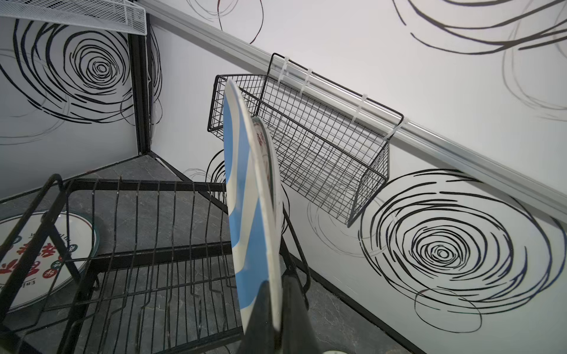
Prompt: Depth reading at the surface at (334, 220) (m)? Roughly is fine. Reply in plain English.
Response: Seen from the camera, the surface at (334, 220) lies at a depth of 0.51 m.

Prompt: Depth reading at the surface at (282, 96) (m)? Roughly is fine. Reply in plain English.
Response: Seen from the camera, the surface at (282, 96) lies at a depth of 0.42 m.

Prompt: Depth reading at the surface at (93, 169) (m)? Roughly is fine. Reply in plain English.
Response: Seen from the camera, the surface at (93, 169) lies at a depth of 0.63 m.

Prompt: Depth reading at the surface at (385, 314) (m)? Roughly is fine. Reply in plain English.
Response: Seen from the camera, the surface at (385, 314) lies at a depth of 0.52 m.

Prompt: Depth reading at the surface at (51, 280) (m)? Roughly is fine. Reply in plain English.
Response: Seen from the camera, the surface at (51, 280) lies at a depth of 0.36 m.

Prompt: Depth reading at the surface at (341, 136) (m)? Roughly is fine. Reply in plain English.
Response: Seen from the camera, the surface at (341, 136) lies at a depth of 0.39 m.

Prompt: distance camera the surface at (107, 296)
[m] Roughly is fine. Reply in plain English.
Response: In camera coordinates, the surface at (107, 296) has a depth of 0.37 m.

